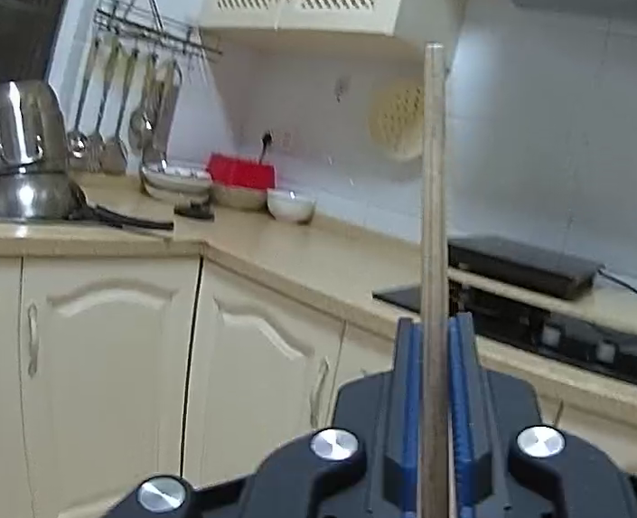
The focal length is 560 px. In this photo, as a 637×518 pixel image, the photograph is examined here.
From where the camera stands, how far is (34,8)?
4.359 feet

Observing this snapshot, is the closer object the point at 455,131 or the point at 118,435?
the point at 118,435

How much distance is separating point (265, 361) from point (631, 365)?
0.693 m

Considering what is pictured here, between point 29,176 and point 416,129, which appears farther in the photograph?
point 416,129

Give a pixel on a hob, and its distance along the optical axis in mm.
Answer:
(560,332), 853 mm

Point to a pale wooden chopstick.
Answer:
(435, 241)

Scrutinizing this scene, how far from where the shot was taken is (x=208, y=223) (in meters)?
1.398

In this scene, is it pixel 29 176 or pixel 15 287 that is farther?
pixel 29 176

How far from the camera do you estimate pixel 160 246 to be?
1122 millimetres

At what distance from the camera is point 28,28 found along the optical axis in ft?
4.391

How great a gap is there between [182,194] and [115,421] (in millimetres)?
693

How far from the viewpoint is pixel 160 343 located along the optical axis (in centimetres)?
119.6

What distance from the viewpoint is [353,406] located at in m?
0.097

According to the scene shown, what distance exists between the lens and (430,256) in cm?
13.3

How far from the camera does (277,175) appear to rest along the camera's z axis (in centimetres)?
185.5

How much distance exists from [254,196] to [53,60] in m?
0.747

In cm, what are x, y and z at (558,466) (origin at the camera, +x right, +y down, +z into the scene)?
(3.3, 3.1, 7.1)

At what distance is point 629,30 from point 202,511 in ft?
4.674

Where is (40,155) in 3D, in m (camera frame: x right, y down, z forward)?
(-0.610, -0.199, 1.081)
